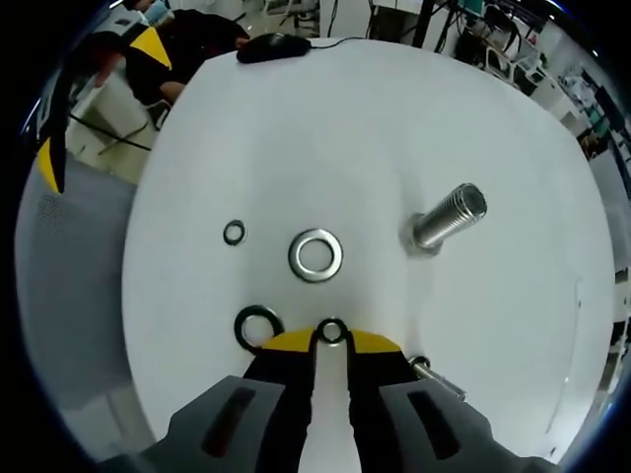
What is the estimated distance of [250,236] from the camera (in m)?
0.14

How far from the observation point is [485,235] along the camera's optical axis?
137 mm

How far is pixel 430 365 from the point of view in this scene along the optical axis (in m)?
0.11

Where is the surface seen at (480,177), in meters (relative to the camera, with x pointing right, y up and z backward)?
(0.150, 0.060, -0.151)

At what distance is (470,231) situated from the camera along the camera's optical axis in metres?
0.14

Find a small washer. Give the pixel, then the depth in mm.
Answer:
(332, 330), 123 mm

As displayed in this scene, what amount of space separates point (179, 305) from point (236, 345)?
55mm

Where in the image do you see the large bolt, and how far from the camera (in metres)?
(449, 218), 0.087 metres

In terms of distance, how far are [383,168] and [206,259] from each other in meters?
0.15

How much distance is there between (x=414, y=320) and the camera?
12.3cm

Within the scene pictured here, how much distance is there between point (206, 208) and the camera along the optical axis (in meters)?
0.15

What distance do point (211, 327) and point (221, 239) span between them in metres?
0.06

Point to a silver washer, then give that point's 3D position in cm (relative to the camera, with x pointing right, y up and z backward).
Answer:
(315, 254), at (-0.4, -0.9, -13.5)

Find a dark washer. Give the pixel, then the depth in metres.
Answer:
(258, 326), 0.123 metres

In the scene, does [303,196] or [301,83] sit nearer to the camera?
[303,196]

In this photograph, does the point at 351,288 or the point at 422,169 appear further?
the point at 422,169

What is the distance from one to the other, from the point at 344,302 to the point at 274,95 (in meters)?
0.21

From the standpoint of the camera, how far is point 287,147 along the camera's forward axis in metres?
0.16

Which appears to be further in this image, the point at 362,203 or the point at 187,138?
the point at 187,138

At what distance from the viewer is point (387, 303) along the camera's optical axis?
0.415 feet

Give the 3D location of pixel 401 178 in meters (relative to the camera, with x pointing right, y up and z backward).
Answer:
(0.061, 0.048, -0.149)
